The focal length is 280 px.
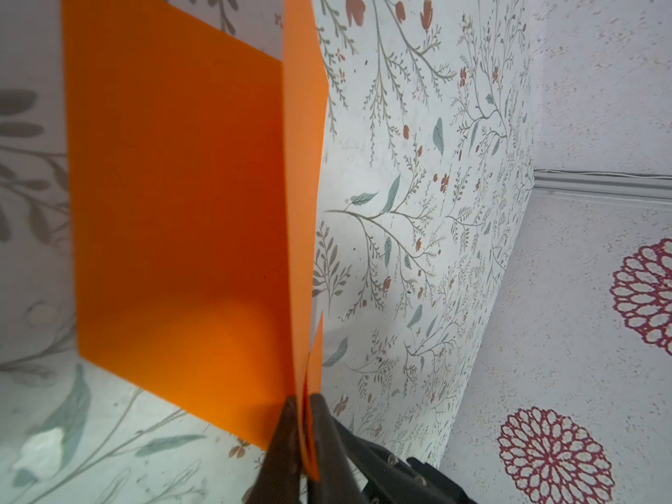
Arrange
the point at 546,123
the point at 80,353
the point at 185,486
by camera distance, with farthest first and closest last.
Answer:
the point at 546,123, the point at 185,486, the point at 80,353

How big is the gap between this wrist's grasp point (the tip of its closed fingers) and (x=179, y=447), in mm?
65

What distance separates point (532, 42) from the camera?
1.270 feet

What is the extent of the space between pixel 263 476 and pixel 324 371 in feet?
0.43

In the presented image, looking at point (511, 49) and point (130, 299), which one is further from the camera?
point (511, 49)

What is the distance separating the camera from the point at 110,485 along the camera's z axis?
0.09 m

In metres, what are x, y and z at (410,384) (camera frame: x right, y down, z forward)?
(0.084, 0.144, 0.341)

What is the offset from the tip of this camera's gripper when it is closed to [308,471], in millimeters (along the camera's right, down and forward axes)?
(4, -2, -27)

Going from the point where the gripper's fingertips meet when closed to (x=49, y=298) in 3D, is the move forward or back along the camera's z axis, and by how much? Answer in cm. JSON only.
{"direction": "back", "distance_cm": 2.4}

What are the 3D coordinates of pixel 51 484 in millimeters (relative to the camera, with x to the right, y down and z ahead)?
(-89, 69, 79)

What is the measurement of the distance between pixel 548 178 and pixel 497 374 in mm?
435

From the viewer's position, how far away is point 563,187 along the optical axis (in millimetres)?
686

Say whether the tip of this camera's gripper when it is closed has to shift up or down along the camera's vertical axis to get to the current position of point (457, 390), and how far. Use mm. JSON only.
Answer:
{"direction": "down", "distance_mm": 209}

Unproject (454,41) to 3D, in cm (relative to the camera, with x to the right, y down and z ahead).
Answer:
(8.7, -14.7, 21.9)

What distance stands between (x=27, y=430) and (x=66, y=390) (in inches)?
0.48

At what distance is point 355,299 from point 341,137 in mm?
100

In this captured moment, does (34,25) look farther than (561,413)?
No

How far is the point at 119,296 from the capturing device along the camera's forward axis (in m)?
0.08

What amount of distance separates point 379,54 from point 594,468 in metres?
0.79

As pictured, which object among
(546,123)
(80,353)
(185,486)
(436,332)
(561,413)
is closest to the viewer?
(80,353)

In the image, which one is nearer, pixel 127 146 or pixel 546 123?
pixel 127 146

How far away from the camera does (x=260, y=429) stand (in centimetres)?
13.9

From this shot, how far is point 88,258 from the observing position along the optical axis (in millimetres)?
74

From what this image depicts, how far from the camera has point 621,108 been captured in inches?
19.45

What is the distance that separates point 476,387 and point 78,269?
80.4 centimetres

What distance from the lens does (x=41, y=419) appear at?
0.07 meters

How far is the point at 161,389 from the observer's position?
0.331 ft
